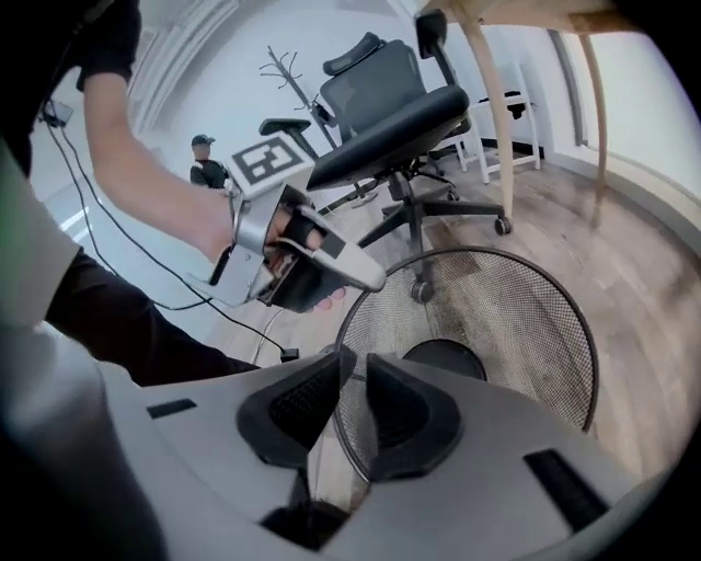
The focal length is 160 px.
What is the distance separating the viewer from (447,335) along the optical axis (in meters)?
0.372

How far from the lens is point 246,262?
12.3 centimetres

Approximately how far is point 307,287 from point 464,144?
1.960 metres

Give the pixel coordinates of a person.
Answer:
(204,163)

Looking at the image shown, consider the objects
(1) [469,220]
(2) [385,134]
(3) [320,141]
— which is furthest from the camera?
(3) [320,141]

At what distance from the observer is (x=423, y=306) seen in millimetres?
472

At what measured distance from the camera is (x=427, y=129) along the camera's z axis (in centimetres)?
24.5

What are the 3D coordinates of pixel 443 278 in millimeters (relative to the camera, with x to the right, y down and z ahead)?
(296, 11, 499)

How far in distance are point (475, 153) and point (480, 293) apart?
1.518m

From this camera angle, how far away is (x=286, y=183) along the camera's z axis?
11.7 cm

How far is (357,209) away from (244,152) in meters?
1.446

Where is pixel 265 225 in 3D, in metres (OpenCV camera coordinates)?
(-0.063, -0.037, 0.111)

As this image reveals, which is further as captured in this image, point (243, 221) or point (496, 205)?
point (496, 205)

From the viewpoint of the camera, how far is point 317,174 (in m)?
0.385

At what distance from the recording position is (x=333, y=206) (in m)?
1.926

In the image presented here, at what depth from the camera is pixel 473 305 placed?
0.384 m

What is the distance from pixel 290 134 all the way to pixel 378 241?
63.9cm

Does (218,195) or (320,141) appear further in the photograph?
(320,141)
